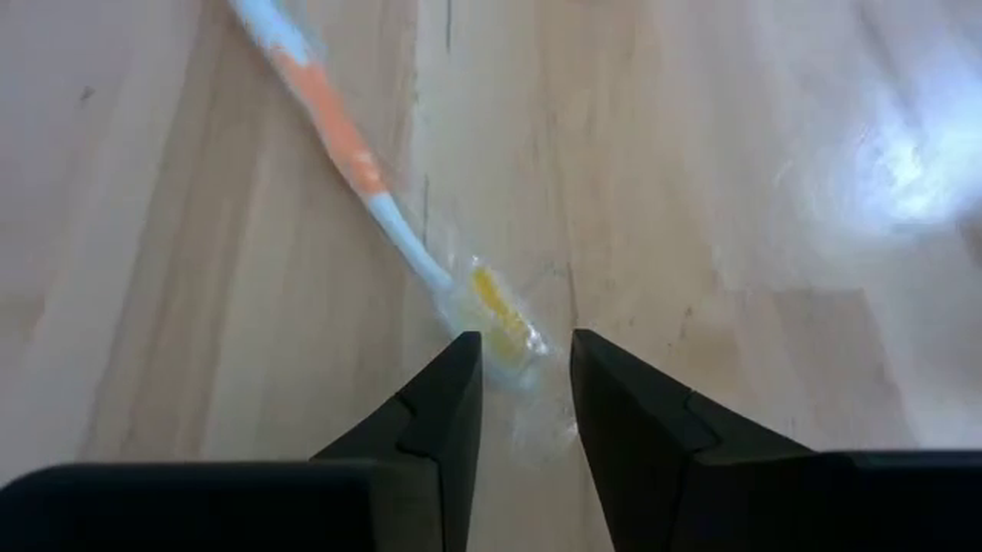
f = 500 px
<question>Where does the toothbrush at pixel (x=476, y=305) sit relative to the end effector, in its frame, along all three axes? Answer in inches. Round it.</question>
<answer>Left: 1 inch; up: 0 inches; forward: 1 inch.</answer>
